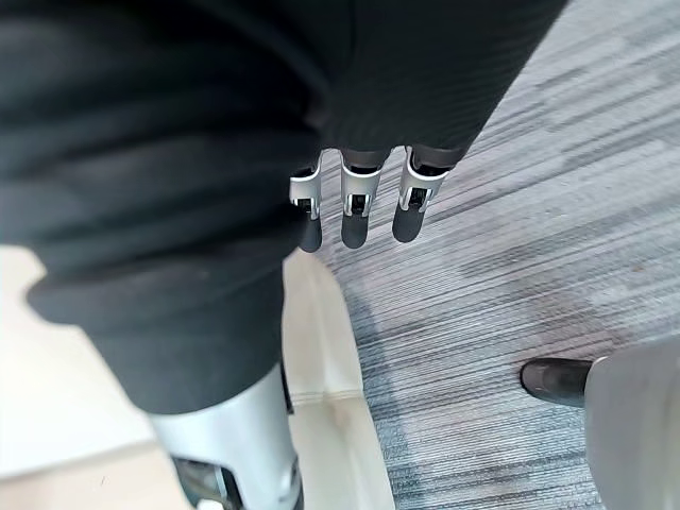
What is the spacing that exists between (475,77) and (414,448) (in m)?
0.606

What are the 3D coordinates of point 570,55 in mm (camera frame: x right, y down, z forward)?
(437, -393, 582)

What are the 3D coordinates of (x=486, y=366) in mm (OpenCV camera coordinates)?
(255, 161, 534)

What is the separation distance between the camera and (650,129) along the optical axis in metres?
0.510

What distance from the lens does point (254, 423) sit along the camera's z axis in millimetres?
68

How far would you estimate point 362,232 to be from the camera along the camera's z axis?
187mm

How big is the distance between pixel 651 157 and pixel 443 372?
479mm

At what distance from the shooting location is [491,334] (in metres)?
0.540

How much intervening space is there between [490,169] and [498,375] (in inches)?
14.42

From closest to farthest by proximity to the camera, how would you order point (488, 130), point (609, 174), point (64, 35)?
point (64, 35)
point (609, 174)
point (488, 130)

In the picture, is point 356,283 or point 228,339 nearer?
point 228,339

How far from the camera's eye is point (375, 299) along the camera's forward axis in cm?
62.5

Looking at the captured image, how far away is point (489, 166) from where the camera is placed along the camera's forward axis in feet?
1.961

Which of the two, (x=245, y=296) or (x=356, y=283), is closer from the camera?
(x=245, y=296)

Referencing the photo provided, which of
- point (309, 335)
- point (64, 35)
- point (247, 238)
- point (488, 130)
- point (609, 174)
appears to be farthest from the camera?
point (488, 130)

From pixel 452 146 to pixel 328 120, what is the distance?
0.152 feet

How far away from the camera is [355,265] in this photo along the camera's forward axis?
657 millimetres

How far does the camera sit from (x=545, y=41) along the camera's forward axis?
606 millimetres

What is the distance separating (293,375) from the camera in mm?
359

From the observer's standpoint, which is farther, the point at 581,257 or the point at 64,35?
the point at 581,257

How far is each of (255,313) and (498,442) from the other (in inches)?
23.24

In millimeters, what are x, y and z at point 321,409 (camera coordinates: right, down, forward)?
(-13, 168, 385)

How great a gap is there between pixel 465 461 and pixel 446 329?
0.210m
